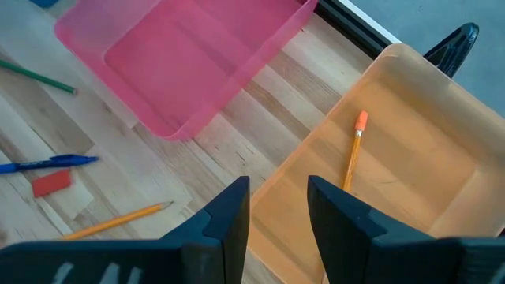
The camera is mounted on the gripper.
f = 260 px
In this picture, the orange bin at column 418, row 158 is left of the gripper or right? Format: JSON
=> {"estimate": "right"}
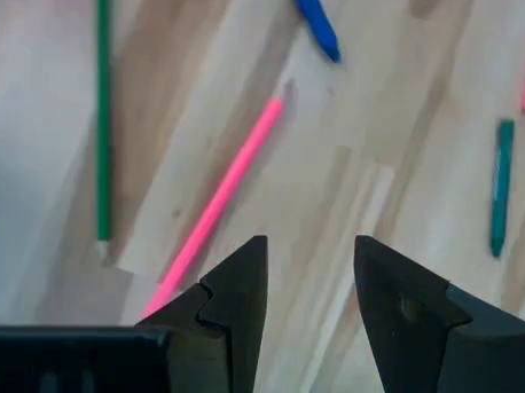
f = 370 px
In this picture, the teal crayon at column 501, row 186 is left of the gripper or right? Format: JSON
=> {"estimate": "right"}
